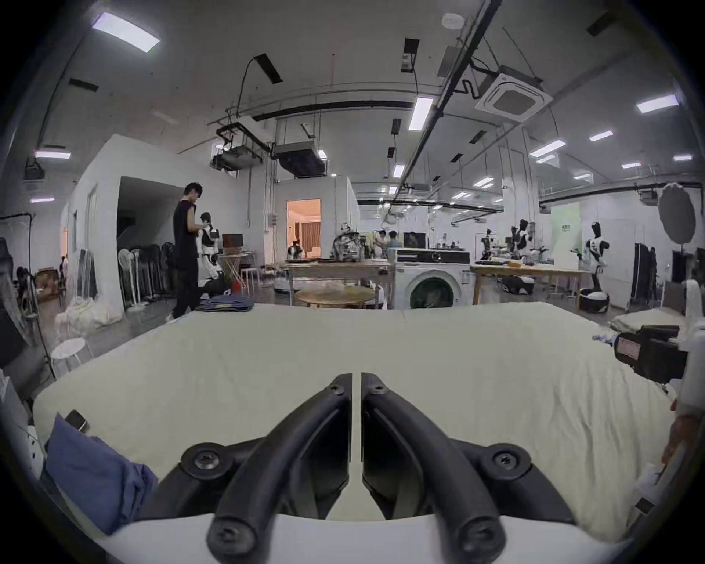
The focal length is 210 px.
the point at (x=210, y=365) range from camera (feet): 1.4
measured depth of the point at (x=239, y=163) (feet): 15.6
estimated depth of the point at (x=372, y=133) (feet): 21.5
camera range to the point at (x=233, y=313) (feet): 2.7
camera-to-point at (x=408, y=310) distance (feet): 3.2
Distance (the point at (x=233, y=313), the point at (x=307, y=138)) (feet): 27.2
